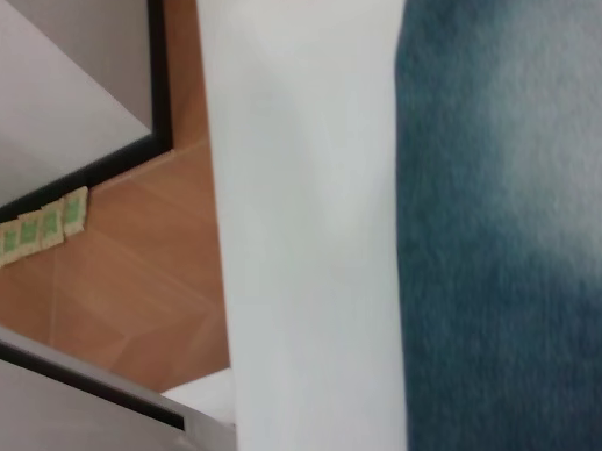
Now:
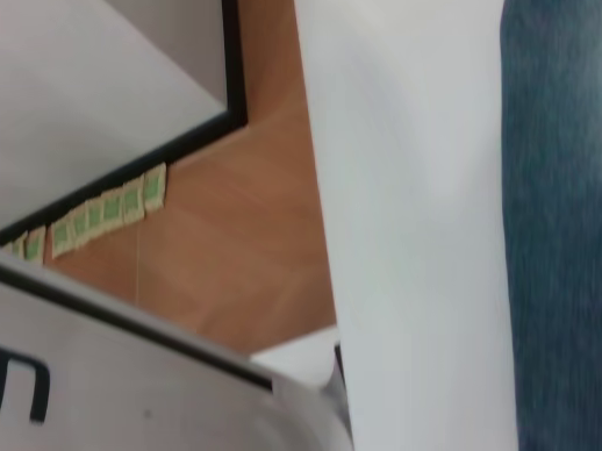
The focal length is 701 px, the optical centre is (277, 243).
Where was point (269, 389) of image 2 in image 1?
[180, 428]
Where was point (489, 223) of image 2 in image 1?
[381, 264]
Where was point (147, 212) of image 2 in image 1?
[66, 236]
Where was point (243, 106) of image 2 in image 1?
[169, 130]
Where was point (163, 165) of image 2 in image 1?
[84, 188]
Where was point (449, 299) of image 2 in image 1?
[339, 344]
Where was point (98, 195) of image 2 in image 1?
[14, 218]
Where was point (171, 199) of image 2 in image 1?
[92, 223]
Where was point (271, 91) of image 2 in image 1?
[197, 115]
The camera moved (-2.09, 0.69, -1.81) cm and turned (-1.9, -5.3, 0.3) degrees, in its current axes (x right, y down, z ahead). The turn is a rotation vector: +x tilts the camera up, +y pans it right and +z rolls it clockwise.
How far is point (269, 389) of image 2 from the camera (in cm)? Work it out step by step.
Same point in image 1: (180, 428)
Lens distortion: small
With the camera's turn undone = (180, 428) rotated by (1.9, 5.3, -0.3) degrees = (247, 402)
Shift in x = 247 − 269 = -22 px
Pixels from centre = 247 − 277 = -30 px
Depth = (focal length × move right − pixels from centre × move ahead) ÷ shift = (701 × (-2.09) − (-30) × (-1.81)) ÷ (-22) = (-1465.09 − 54.3) ÷ (-22) = -1519.39 ÷ (-22) = 69.1 cm
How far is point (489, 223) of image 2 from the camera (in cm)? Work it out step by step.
Same point in image 1: (381, 264)
Lens distortion: small
With the camera's turn undone = (381, 264) rotated by (1.9, 5.3, -0.3) degrees = (448, 240)
Shift in x = 448 − 489 = -41 px
Pixels from centre = 448 − 277 = 171 px
Depth = (focal length × move right − pixels from centre × move ahead) ÷ shift = (701 × (-2.09) − 171 × (-1.81)) ÷ (-41) = (-1465.09 − (-309.51)) ÷ (-41) = -1155.58 ÷ (-41) = 28.2 cm
